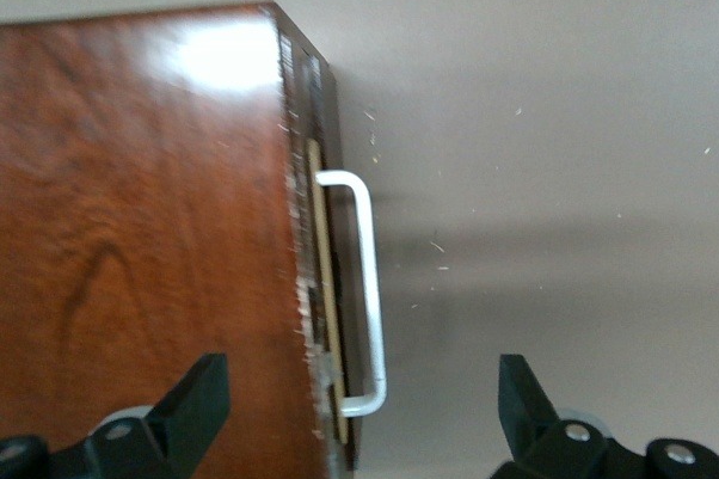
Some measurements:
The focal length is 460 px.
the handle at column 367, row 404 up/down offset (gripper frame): down: 8.5 centimeters
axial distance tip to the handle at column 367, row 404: 13.4 centimeters
